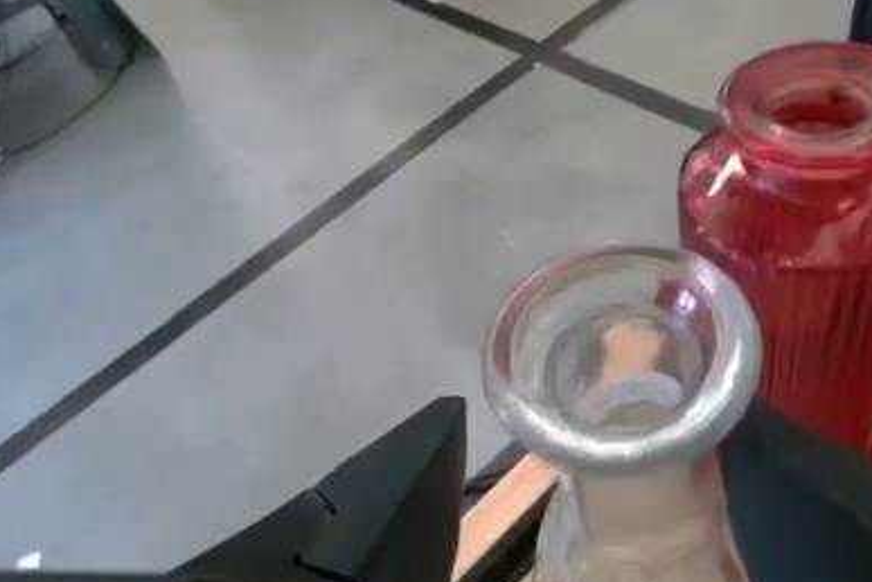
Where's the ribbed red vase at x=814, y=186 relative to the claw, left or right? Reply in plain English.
Horizontally, the ribbed red vase at x=814, y=186 is offset from the gripper to the right.
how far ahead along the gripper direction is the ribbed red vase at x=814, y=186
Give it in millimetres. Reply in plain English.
The along-axis distance from the fingertips to the ribbed red vase at x=814, y=186 works out to 29 mm.
